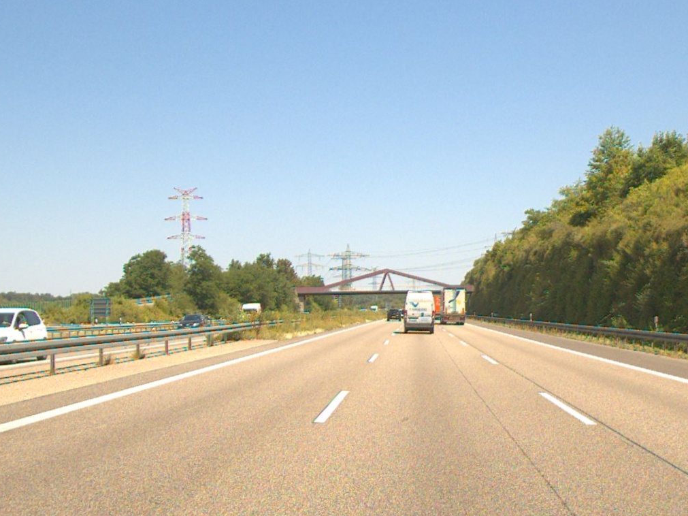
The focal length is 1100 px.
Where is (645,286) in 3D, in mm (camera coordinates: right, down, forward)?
(16813, 1469, 60197)

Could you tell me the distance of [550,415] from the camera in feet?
53.6

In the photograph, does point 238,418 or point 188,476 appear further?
point 238,418

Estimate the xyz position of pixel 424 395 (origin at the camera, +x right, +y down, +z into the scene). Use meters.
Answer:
(1.46, 2.39, 20.02)

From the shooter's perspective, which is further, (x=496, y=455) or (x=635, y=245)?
(x=635, y=245)

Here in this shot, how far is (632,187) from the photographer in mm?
78619

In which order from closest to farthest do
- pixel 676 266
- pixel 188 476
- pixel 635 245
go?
pixel 188 476 < pixel 676 266 < pixel 635 245

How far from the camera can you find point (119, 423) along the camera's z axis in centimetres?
1496

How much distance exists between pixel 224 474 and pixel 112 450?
2208 mm

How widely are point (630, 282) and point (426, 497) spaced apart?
180ft

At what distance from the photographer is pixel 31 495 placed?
917 centimetres

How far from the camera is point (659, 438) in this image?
13.2 meters

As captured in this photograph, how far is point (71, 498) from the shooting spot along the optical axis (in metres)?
9.02

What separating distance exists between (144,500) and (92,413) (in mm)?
7604

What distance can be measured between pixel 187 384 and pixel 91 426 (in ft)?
26.4

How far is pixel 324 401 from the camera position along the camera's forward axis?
62.0ft

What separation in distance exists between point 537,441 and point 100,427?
5.60m

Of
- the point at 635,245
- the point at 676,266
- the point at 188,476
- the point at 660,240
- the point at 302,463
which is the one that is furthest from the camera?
the point at 635,245

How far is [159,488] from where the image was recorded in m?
9.59

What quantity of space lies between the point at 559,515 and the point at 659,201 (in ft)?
208

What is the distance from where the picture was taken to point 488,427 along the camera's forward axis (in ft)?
47.7

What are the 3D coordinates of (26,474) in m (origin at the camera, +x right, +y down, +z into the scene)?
(-2.93, 1.91, 10.39)

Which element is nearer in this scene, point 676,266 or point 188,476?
point 188,476
